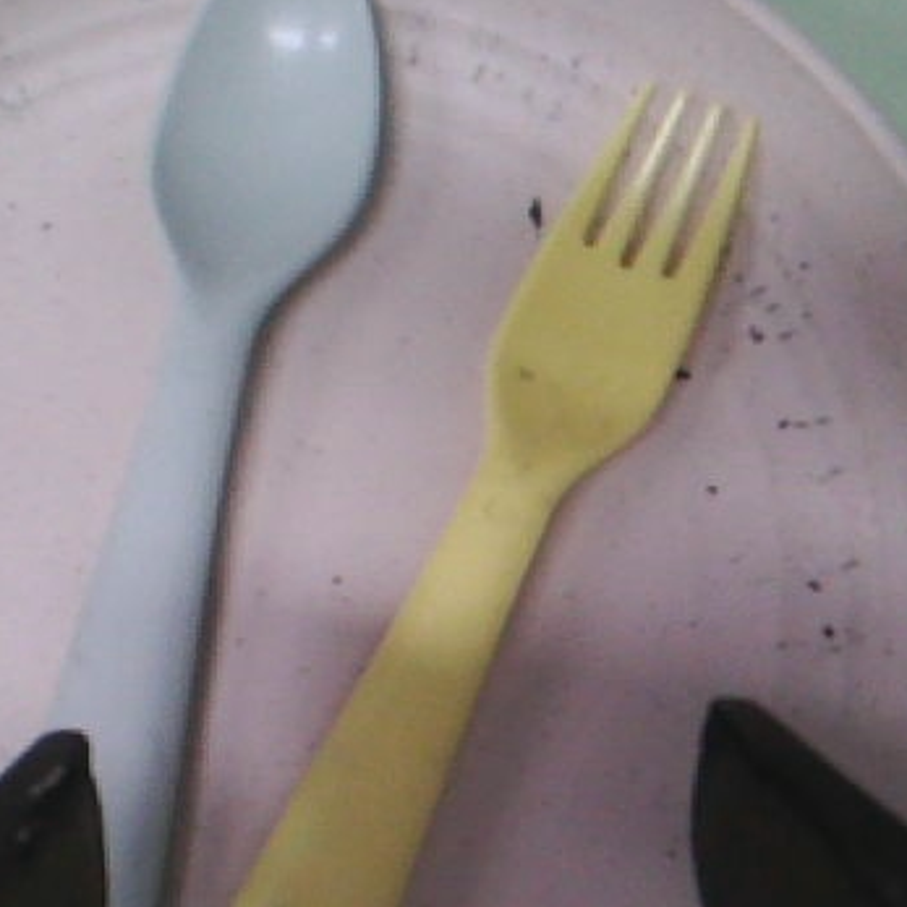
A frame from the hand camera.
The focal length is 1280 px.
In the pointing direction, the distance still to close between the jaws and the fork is 8 cm.
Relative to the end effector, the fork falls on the right.
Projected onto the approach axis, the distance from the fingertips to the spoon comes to 9 cm.
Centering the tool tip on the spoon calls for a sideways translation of 2 cm left.
